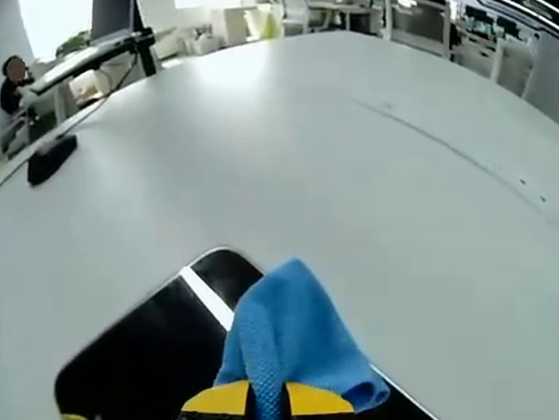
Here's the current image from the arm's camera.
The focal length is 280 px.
Between pixel 284,216 and pixel 159,334, what's closest to the camera? Answer: pixel 159,334
Pixel 368,164 is it farther from camera than pixel 171,54? Answer: no
Depth difference? pixel 343,221 vs. pixel 337,302. I need it in centimetres. Just the number. Answer: 4
How far into the scene is pixel 443,65, counting from the camera? I need it in centimetres. Just the number. Answer: 60
Kindly provide the distance between pixel 443,65 and pixel 368,164. I need it in centimetres. Just the number. Answer: 64
Give me the direct distance from pixel 343,221 to pixel 337,302. I need it in centimetres. Just the number. Answer: 6
